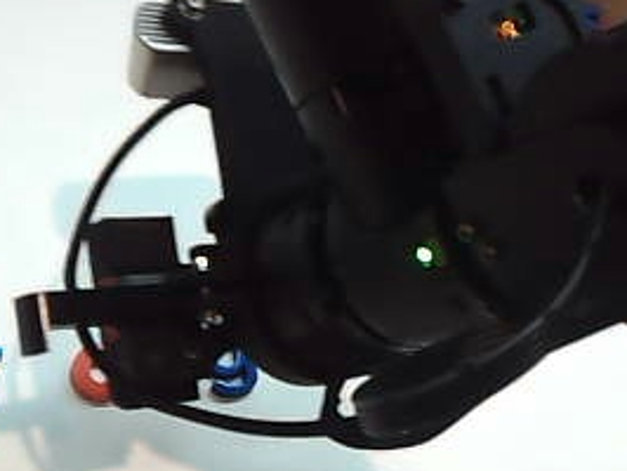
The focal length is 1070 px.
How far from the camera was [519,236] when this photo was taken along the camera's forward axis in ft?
0.695

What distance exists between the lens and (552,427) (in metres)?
0.526

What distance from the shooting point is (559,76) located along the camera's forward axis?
0.202 meters

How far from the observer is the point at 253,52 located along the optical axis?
0.345 metres

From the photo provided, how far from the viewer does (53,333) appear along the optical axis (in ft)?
1.528

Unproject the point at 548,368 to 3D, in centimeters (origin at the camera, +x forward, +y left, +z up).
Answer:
(54.4, -12.2, -6.9)

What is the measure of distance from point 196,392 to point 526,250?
0.158 metres

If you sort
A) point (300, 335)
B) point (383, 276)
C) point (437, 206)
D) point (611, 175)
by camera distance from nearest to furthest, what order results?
point (611, 175) < point (437, 206) < point (383, 276) < point (300, 335)

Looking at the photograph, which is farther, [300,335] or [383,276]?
[300,335]

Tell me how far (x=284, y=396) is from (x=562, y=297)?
0.298 meters

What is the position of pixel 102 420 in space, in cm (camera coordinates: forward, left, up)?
(45.4, 8.8, -7.8)

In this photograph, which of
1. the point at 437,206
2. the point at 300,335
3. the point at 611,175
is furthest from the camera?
the point at 300,335

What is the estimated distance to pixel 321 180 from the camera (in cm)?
30.3

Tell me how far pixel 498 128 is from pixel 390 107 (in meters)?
0.029

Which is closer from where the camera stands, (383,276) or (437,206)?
(437,206)

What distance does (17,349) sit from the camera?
458 mm

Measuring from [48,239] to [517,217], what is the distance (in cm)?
32.0

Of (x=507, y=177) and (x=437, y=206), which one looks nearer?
(x=507, y=177)

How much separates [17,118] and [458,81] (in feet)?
1.110

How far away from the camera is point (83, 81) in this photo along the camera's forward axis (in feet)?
1.770

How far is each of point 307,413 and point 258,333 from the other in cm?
17.6

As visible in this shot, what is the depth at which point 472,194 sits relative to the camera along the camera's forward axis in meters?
0.219

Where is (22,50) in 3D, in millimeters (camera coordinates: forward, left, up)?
(537, 138, 88)
